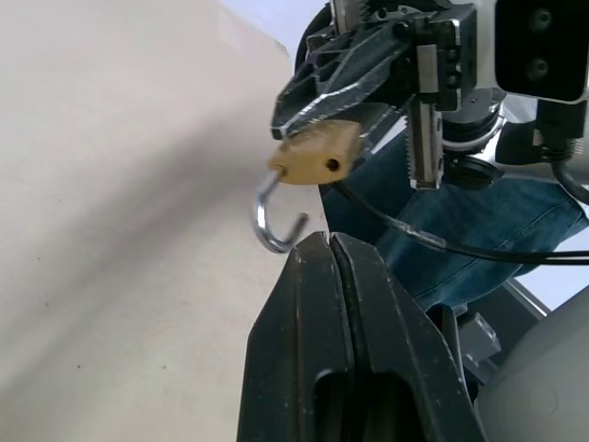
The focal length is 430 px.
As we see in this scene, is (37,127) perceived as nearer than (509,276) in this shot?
Yes

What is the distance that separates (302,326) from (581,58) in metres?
0.142

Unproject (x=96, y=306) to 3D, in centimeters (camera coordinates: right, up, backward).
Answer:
(-9.5, -4.1, -20.1)

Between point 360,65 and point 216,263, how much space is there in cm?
16.8

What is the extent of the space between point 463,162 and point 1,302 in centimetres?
30.9

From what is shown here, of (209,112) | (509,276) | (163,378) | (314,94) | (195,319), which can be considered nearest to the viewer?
(314,94)

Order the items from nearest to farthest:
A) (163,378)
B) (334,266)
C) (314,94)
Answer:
(334,266) < (314,94) < (163,378)

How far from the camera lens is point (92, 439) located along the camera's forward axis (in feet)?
0.543

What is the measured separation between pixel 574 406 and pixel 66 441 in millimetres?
271

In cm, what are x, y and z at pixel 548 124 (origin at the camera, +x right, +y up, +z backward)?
(10.4, 4.0, -17.2)

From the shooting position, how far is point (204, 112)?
37.6 cm

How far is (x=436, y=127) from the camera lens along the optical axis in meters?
0.178

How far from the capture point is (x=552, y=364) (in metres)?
0.274

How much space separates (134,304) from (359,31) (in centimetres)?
16.5

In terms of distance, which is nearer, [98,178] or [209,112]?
[98,178]

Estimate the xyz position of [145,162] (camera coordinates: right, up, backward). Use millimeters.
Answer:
(-102, 40, -287)

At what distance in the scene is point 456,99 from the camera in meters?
0.163

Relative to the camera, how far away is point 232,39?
525mm

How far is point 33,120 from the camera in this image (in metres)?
0.248

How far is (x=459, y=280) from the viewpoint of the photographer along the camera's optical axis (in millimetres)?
740

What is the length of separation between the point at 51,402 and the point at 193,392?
0.063 metres

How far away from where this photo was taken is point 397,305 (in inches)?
2.72

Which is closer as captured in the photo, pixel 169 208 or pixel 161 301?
pixel 161 301
